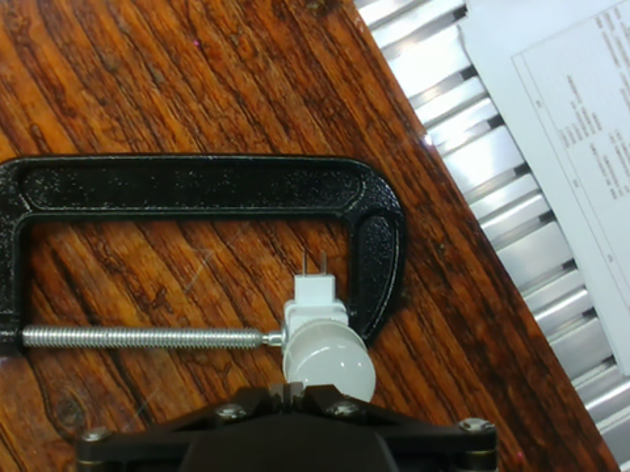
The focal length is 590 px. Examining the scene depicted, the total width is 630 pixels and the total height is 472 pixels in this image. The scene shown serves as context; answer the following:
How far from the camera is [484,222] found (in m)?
0.427

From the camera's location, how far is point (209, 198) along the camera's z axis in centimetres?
40.4

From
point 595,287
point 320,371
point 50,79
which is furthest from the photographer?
point 595,287

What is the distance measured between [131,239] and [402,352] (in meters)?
0.208

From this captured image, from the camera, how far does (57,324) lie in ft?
1.339

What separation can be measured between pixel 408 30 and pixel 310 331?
0.218 m

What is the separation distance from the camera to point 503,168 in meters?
0.425

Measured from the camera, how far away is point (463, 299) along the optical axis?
1.408 ft

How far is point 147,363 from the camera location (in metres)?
0.417

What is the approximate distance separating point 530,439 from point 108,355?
12.23 inches

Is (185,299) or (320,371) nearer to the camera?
(320,371)

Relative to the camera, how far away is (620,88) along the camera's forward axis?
0.424m

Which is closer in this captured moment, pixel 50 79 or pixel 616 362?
pixel 50 79

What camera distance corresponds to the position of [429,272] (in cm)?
42.6

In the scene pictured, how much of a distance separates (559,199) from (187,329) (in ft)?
0.909

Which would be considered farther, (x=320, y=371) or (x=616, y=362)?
(x=616, y=362)

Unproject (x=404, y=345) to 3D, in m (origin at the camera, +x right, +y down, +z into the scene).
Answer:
(0.065, 0.079, 0.429)

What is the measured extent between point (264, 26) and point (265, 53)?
0.017 metres

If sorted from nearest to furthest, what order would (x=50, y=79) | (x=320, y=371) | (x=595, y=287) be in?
(x=320, y=371) < (x=50, y=79) < (x=595, y=287)

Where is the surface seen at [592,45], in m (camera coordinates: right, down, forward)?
(0.193, -0.133, 0.420)

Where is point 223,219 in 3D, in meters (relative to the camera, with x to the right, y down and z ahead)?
(-0.063, -0.011, 0.407)

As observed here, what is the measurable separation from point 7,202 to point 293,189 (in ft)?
0.631

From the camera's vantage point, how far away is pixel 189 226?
0.411 meters
